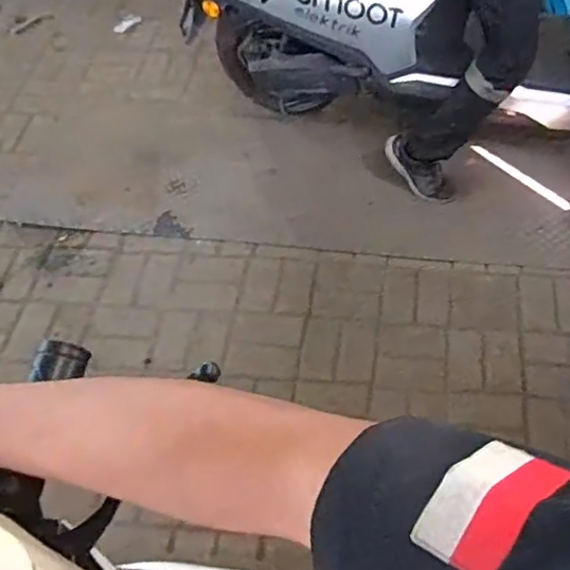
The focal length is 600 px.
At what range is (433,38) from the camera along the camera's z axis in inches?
70.60

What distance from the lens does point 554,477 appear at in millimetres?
228

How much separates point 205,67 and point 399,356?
5.014 feet

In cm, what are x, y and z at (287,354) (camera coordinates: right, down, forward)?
(1.7, 20.7, 176.2)

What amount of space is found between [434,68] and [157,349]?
1.173 metres

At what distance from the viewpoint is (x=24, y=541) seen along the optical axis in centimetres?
37.2

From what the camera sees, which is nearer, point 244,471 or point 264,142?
point 244,471

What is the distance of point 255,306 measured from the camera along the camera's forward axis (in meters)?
1.832

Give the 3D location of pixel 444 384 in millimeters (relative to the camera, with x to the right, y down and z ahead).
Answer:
(449, 278, 1605)

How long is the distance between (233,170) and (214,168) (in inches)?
2.80

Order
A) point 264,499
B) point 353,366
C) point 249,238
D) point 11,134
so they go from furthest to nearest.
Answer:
point 11,134 > point 249,238 > point 353,366 > point 264,499

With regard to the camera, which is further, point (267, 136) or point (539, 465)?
point (267, 136)

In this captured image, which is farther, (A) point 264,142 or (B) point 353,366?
(A) point 264,142

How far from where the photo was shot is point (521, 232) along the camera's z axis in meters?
1.924

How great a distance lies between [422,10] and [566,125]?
0.598 metres

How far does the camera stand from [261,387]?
1716 mm

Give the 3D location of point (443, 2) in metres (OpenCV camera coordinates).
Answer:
(0.458, -0.793, 1.721)

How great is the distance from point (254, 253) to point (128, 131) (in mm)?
788

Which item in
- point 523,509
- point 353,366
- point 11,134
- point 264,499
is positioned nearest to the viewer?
point 523,509

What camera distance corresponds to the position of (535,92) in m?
1.826

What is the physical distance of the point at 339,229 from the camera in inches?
79.10

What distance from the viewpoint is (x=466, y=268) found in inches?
71.06

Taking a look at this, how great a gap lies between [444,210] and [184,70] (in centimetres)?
126.6
